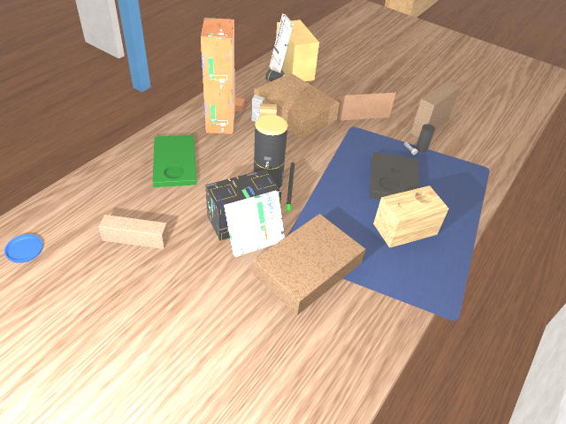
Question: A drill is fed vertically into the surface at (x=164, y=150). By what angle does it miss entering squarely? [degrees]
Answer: About 0 degrees

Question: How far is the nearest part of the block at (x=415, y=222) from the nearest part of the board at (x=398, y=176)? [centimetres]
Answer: About 1.5 centimeters

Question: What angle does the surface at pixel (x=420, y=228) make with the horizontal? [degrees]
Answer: About 90 degrees

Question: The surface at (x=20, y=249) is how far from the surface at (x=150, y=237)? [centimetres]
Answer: About 19.8 centimeters

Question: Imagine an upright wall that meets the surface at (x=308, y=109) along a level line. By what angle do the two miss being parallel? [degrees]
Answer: About 90 degrees

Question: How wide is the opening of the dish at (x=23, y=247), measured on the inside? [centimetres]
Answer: About 4.9 centimeters

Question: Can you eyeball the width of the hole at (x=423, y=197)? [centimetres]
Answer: About 2.8 centimeters

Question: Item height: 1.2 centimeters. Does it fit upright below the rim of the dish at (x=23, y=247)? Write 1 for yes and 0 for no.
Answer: 0

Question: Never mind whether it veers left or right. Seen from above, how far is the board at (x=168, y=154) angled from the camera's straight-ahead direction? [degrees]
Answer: About 13 degrees

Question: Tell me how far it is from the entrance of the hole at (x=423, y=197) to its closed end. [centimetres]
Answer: About 0.8 centimeters

